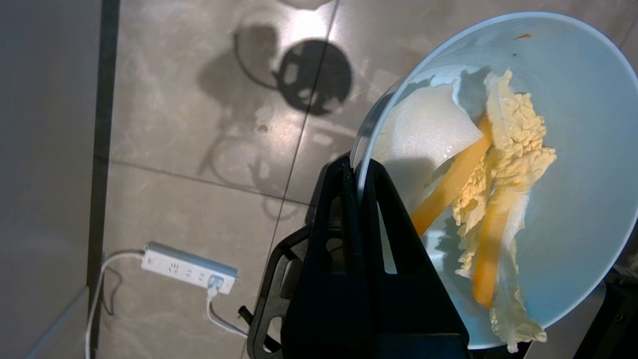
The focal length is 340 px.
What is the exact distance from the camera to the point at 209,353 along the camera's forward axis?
3.138ft

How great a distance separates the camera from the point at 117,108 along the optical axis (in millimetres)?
699

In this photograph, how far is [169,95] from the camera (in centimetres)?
69.7

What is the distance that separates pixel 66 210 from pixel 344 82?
1.818ft

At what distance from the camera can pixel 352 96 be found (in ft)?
2.391

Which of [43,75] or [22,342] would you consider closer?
[43,75]

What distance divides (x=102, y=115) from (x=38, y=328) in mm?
397

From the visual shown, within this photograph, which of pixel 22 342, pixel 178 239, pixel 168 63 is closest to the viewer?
pixel 22 342

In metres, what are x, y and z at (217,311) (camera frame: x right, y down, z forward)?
(-0.267, 0.347, 0.904)

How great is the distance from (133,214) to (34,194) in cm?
31.4

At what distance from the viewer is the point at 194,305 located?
89.3 cm

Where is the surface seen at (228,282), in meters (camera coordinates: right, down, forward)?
(-0.219, 0.251, 0.836)

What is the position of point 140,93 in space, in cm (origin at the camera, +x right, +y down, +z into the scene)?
(-35.3, -17.1, 69.2)

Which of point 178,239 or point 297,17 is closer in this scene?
point 297,17

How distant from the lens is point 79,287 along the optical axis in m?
0.711

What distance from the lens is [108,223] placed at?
789mm

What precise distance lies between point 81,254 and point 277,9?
1.996ft

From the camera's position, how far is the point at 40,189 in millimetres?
491

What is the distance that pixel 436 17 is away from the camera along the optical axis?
2.249 ft

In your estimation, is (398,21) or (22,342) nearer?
(22,342)

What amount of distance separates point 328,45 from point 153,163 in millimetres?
445

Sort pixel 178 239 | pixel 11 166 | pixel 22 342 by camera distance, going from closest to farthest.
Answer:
1. pixel 11 166
2. pixel 22 342
3. pixel 178 239

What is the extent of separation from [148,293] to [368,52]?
0.778 metres
